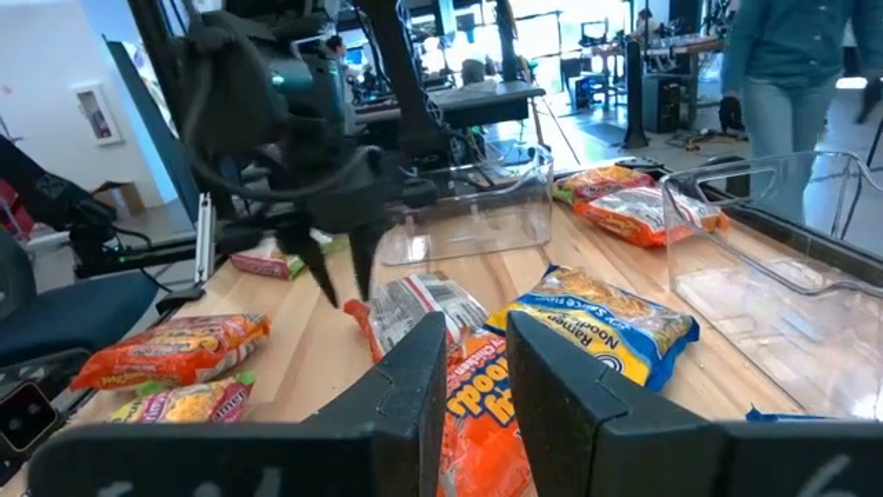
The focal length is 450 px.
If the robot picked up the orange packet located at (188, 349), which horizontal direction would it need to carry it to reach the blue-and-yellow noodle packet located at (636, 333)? right
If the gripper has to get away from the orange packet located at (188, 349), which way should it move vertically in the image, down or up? up
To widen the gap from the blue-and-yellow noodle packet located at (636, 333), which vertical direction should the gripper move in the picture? up
